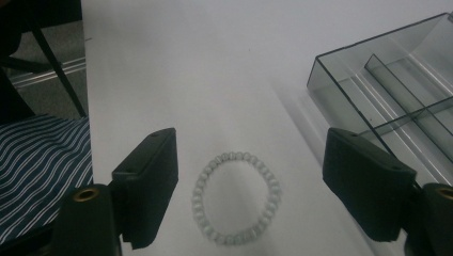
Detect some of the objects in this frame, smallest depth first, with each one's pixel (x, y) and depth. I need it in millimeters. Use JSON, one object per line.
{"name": "white bead bracelet", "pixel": [249, 235], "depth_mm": 158}
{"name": "clear plastic organizer box", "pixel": [393, 89], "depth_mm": 203}
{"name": "striped fabric", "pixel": [43, 158], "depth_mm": 261}

